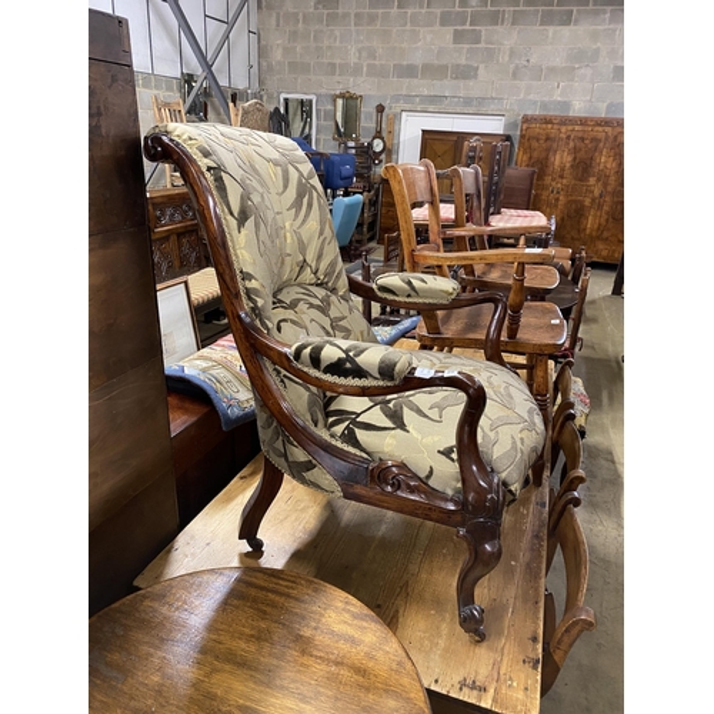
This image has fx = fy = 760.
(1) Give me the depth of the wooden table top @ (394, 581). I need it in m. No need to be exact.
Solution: 1.7 m.
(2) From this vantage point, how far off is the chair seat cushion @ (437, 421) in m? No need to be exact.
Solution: 1.5 m.
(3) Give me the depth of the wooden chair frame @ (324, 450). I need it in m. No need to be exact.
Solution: 1.5 m.
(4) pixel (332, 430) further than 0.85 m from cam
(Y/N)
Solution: Y.
